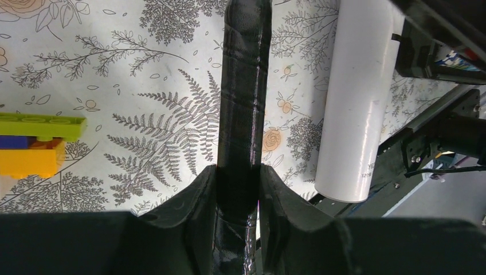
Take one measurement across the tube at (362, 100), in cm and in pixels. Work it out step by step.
Physical size ≈ 6.2 cm
Edges: (327, 95), (385, 104)
Size in pixels = √((385 - 327)² + (104 - 95)²) = 59 px
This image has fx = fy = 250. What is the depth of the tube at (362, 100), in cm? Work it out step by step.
Distance from the camera = focal length × physical size / size in pixels = 250 × 6.2 / 59 = 26.3 cm
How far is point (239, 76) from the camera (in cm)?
12.4
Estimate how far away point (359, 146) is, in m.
0.271
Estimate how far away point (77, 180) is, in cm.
21.8
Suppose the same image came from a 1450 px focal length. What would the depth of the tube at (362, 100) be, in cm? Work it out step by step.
Distance from the camera = focal length × physical size / size in pixels = 1450 × 6.2 / 59 = 152.4 cm
